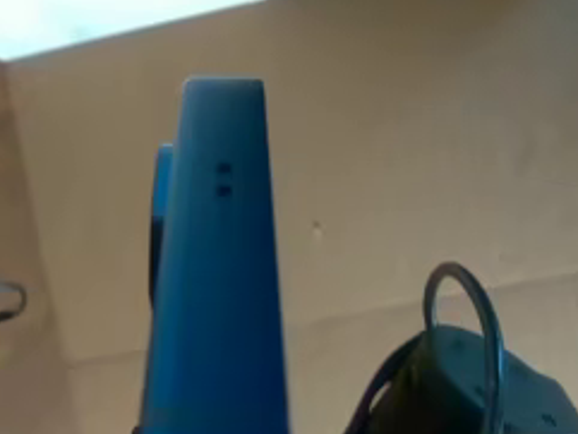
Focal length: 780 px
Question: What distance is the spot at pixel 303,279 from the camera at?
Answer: ~0.981 m

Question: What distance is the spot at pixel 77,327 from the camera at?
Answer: ~0.999 m

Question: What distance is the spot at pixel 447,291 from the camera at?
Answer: ~0.973 m

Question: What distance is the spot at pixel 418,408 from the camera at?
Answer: ~0.260 m

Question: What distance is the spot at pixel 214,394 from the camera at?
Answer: ~0.079 m

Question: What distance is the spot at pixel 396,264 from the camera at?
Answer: ~0.977 m

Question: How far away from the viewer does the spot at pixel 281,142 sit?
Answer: ~0.968 m

